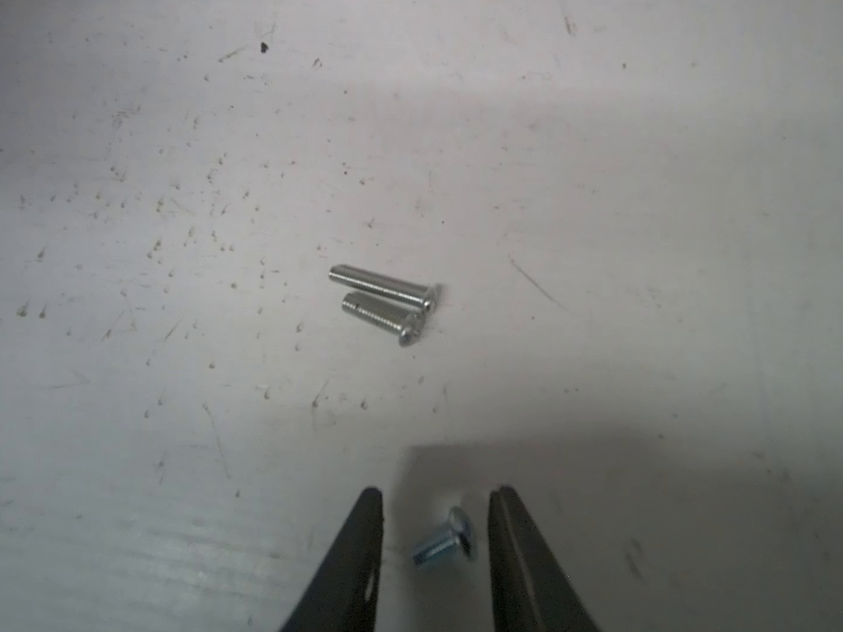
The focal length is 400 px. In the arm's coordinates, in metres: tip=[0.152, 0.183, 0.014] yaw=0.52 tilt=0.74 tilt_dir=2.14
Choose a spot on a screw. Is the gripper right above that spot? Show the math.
Screw: pixel (414, 294)
Where the gripper would land: (436, 497)
Error right in the image ~ -0.007 m
Error up in the image ~ 0.050 m
Image right, in the arm's axes = (cos(yaw), sin(yaw)) = (cos(0.52), sin(0.52)) = (0.868, 0.497)
Image up, in the arm's axes = (-sin(yaw), cos(yaw)) = (-0.497, 0.868)
Move = error right * image right + error up * image up = -0.007 * (0.868, 0.497) + 0.050 * (-0.497, 0.868) = (-0.031, 0.040) m
New position = tip + move = (0.152, 0.183) + (-0.031, 0.040) = (0.121, 0.223) m
Length of the move = sqrt((-0.031)**2 + 0.040**2) = 0.051 m
Lined up (within 0.02 m)? 0.051 >= 0.02, so no
